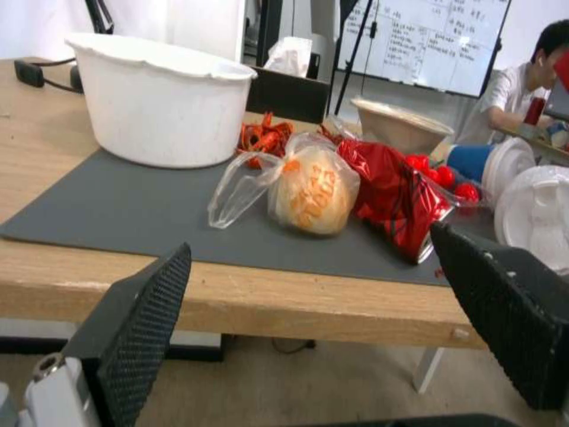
In camera coordinates, point column 336, row 268 has a depth of 24 cm.
The z-distance from the camera to point column 209, row 31 is 67 cm.
Of point column 478, row 316 and point column 428, row 129, the more distant from the viewpoint is point column 428, row 129.
